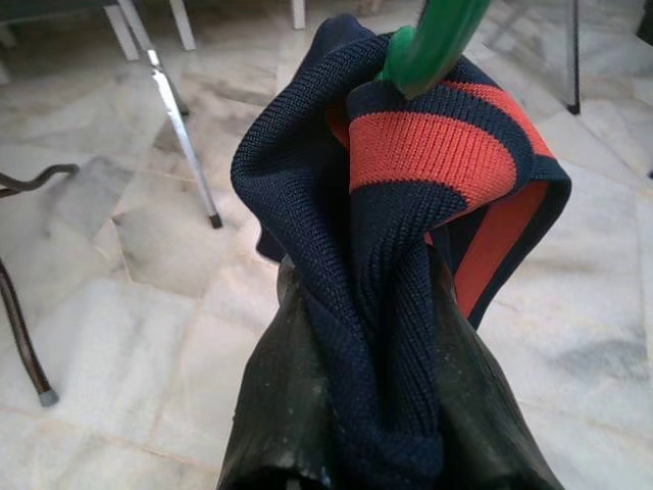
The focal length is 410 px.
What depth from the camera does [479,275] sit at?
4.42 inches

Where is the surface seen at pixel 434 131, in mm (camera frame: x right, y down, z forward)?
(16, -17, 61)

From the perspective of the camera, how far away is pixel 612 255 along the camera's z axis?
880 mm

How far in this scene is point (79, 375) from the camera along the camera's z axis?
0.743 m

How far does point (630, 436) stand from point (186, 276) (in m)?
0.855

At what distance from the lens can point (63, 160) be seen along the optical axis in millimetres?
1027

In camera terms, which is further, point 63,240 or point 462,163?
point 63,240

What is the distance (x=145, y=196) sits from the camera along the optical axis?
957 mm

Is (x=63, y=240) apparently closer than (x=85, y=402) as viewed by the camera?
No

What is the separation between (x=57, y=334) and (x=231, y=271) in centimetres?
34.8

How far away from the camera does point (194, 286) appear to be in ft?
2.736

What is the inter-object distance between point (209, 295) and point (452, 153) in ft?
2.661

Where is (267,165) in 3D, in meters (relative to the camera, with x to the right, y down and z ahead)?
(-0.011, -0.016, 0.078)

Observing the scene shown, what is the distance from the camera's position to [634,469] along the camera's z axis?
2.159ft

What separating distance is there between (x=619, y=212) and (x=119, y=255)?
1.126 metres

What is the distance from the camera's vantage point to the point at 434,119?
0.202 ft

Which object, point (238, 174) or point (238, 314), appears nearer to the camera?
point (238, 174)

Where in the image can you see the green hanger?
[434, 42]
